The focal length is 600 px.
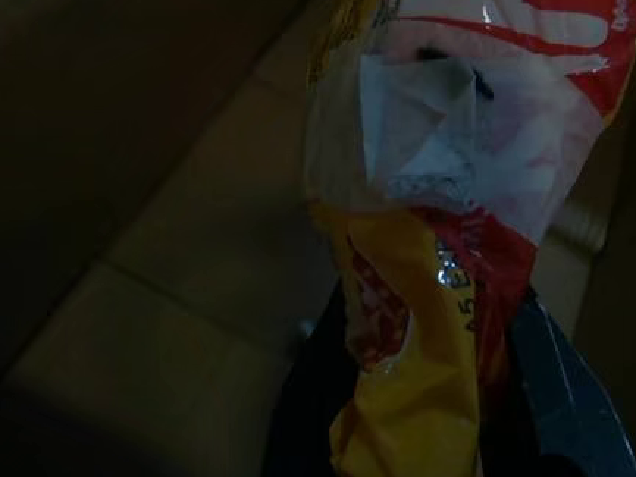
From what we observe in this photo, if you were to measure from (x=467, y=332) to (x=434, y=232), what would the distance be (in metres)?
0.011

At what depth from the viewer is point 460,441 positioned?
0.202 feet

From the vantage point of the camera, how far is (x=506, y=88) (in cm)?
6.9

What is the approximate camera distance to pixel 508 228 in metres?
0.068

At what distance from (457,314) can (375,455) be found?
17mm

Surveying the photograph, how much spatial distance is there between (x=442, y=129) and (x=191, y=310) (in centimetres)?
32.2

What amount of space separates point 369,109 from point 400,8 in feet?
0.050

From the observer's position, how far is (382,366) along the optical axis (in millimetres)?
65

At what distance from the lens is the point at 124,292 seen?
36.8 cm

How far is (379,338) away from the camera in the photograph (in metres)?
0.067

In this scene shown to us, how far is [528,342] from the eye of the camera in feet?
0.238

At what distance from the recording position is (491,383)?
72 millimetres

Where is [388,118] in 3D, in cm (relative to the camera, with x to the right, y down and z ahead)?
(0.8, -1.4, 6.9)

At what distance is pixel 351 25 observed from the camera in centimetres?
8.6

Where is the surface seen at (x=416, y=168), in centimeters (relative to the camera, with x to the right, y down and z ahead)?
(1.1, -0.8, 6.5)

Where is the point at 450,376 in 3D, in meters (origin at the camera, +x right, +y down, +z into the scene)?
(0.014, 0.014, 0.062)
